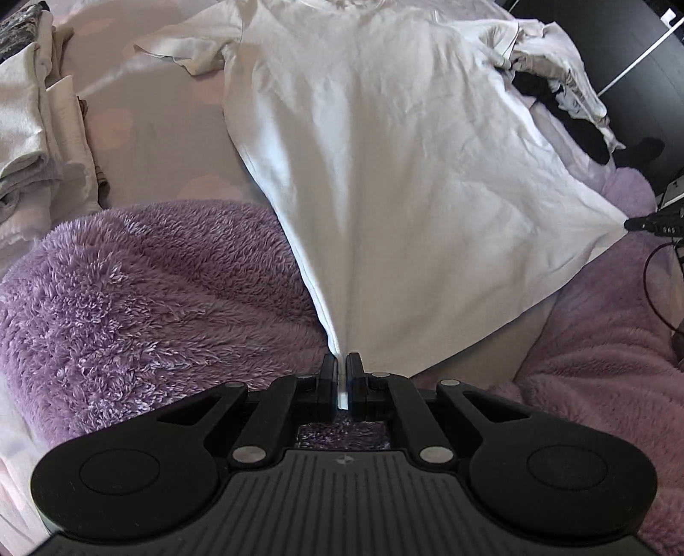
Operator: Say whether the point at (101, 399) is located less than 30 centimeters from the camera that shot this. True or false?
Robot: true
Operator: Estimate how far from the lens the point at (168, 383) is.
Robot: I'd estimate 12.1 centimeters.
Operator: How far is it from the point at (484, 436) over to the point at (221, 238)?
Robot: About 16.3 centimeters, straight-line.
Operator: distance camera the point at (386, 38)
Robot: The camera is 41.4 centimeters from the point at (386, 38).
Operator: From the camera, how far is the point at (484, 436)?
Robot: It's 6.2 centimeters away.
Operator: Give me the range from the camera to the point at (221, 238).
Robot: It's 17.2 centimeters away.
